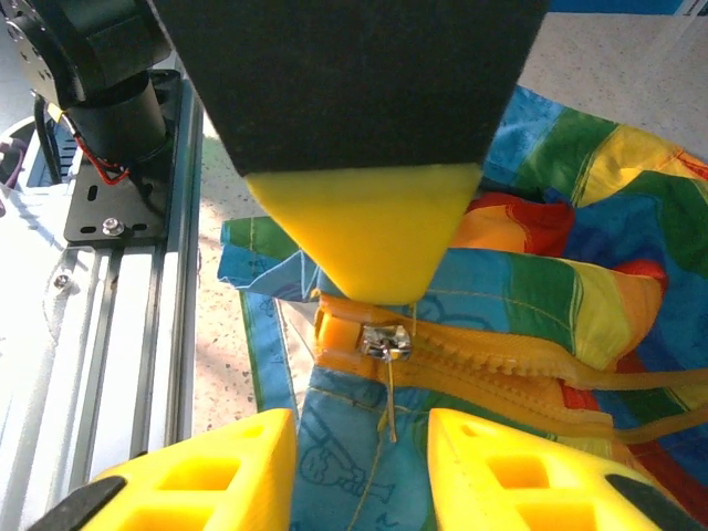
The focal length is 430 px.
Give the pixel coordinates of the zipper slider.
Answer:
[384, 343]

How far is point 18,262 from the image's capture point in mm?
301

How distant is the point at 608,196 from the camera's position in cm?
37.4

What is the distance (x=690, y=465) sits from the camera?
0.887 feet

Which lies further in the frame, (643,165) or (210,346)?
(643,165)

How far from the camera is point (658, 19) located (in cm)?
59.5

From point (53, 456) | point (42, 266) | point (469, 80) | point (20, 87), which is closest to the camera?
point (469, 80)

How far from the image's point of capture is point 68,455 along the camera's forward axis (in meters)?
0.242

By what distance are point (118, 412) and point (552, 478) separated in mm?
261

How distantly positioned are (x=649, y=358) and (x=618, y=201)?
0.132 m

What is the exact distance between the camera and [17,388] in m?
0.258

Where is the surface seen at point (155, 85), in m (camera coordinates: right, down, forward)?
(-0.184, -0.170, 0.395)

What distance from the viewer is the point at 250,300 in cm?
30.3

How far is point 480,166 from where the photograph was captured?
6.1 centimetres

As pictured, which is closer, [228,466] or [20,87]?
[228,466]

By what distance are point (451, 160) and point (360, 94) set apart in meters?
0.016

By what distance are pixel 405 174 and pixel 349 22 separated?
0.021 m

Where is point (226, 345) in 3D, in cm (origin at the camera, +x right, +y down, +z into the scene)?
(-8.5, 5.0, 28.5)
